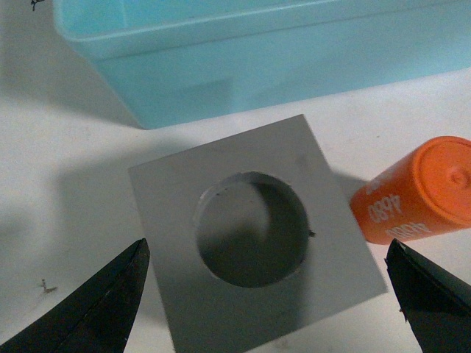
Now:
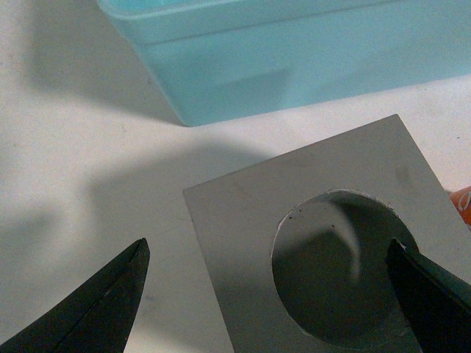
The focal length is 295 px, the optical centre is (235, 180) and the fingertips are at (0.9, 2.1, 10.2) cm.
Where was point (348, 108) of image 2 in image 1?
[286, 112]
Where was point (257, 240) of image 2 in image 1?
[186, 209]
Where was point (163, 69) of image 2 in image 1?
[118, 80]
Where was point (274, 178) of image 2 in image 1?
[201, 161]
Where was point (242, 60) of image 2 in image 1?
[186, 73]
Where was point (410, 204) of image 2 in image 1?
[304, 183]
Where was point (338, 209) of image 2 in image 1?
[255, 188]
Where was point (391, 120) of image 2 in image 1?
[296, 119]
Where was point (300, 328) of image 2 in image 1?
[211, 273]
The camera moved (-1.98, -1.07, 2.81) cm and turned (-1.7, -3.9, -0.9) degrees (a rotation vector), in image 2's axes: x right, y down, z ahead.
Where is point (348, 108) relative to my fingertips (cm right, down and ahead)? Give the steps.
Match in image 1: (286, 112)
Lens distortion: small
Corrected for the turn = (286, 112) rotated by (1.7, 3.9, 0.9) degrees = (309, 103)
Shift in x = 309 - 348 = -39 px
Pixels from centre = 309 - 235 = 74 px
Depth = (focal length · move right - pixels from centre · move ahead) / shift = (295 · (-1.98) - 74 · 2.81) / (-39) = (-584.1 - 207.94) / (-39) = -792.04 / (-39) = 20.3 cm
Right of the camera = (x - centre x) · depth / focal length = (348 - 235) · 20.3 / 295 = 7.8 cm
Down from the camera = (y - centre y) · depth / focal length = (108 - 180) · 20.3 / 295 = -5.0 cm
Offset = (right, down, depth) - fingertips = (7.8, -5.0, 20.3) - (0.9, 2.1, 10.2) = (6.9, -7.1, 10.1) cm
Between the fingers? no
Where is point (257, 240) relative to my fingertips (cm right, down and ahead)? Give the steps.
Match in image 1: (186, 209)
Lens distortion: small
Corrected for the turn = (186, 209) rotated by (1.7, 3.9, 0.9) degrees = (206, 199)
Shift in x = 206 - 257 = -51 px
Pixels from centre = 206 - 235 = -29 px
Depth = (focal length · move right - pixels from centre · move ahead) / shift = (295 · (-1.98) - (-29) · 2.81) / (-51) = (-584.1 - (-81.49)) / (-51) = -502.61 / (-51) = 9.9 cm
Right of the camera = (x - centre x) · depth / focal length = (257 - 235) · 9.9 / 295 = 0.7 cm
Down from the camera = (y - centre y) · depth / focal length = (240 - 180) · 9.9 / 295 = 2.0 cm
Offset = (right, down, depth) - fingertips = (0.7, 2.0, 9.9) - (0.9, 2.1, 10.2) = (-0.2, -0.1, -0.3) cm
Between the fingers? yes
